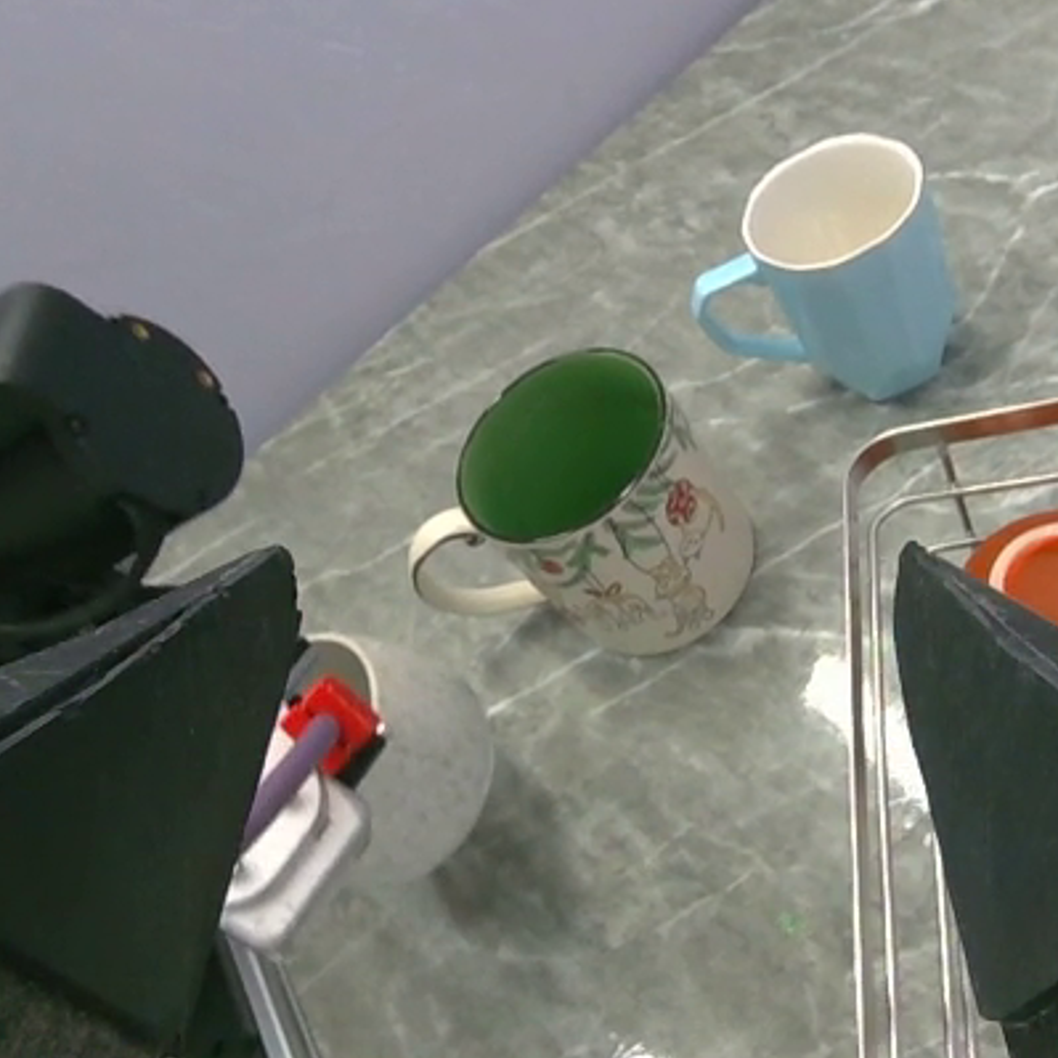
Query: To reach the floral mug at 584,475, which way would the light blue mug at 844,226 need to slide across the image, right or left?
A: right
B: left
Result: B
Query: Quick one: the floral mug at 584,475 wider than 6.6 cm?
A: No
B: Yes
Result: B
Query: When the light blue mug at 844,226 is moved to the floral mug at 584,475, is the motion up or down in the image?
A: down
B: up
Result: A
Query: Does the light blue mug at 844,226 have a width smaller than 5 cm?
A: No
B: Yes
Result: A
